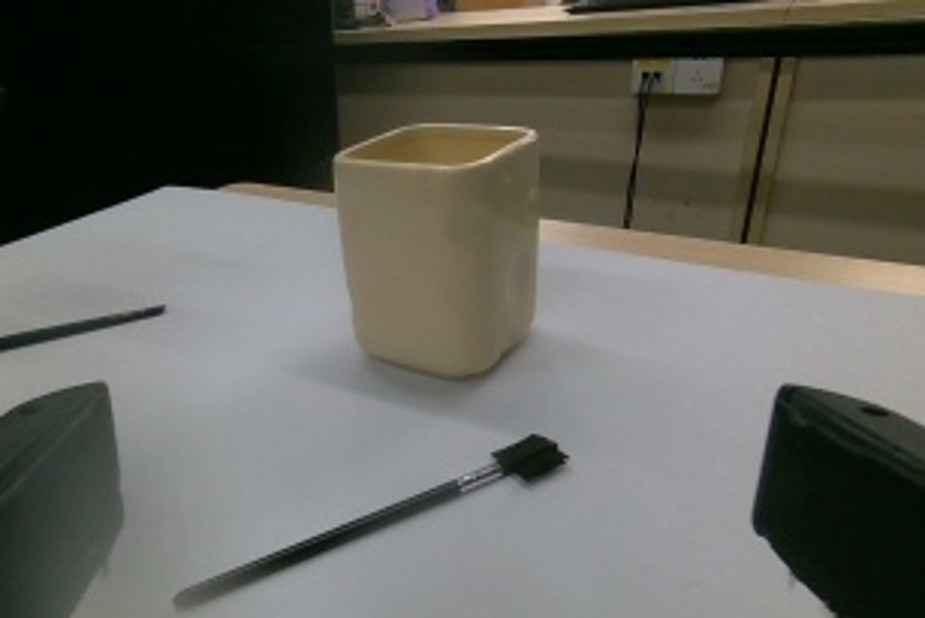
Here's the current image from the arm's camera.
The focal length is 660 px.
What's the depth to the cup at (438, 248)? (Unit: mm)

Close to 294 mm.

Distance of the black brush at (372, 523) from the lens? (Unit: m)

Looks like 0.253 m.

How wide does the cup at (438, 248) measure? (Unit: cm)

roughly 9.8 cm

